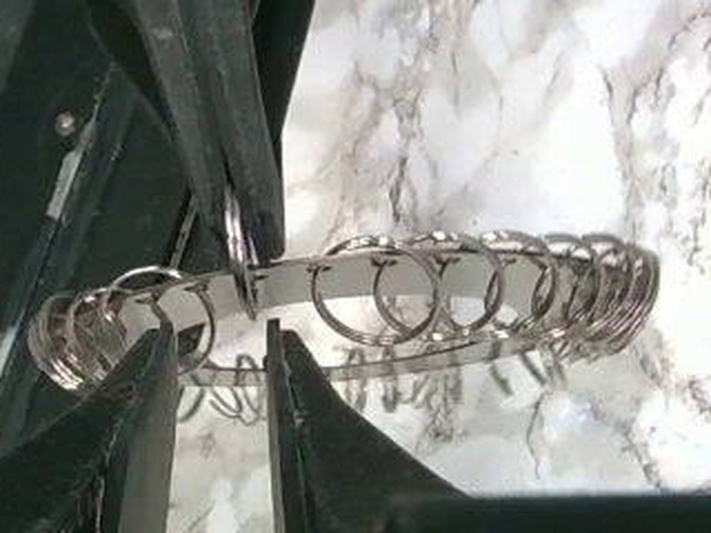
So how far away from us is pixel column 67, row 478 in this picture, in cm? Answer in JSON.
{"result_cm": 8.4}
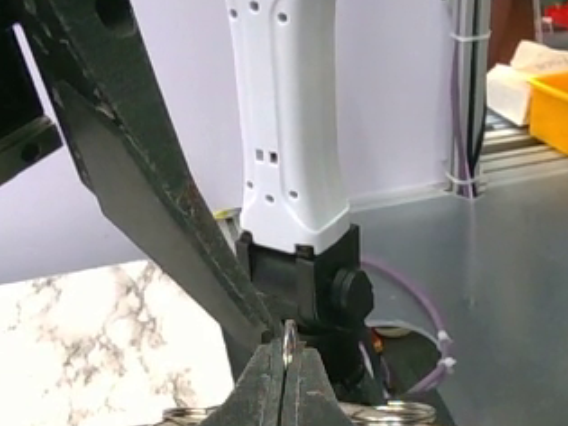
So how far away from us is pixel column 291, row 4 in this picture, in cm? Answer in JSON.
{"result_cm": 40.1}
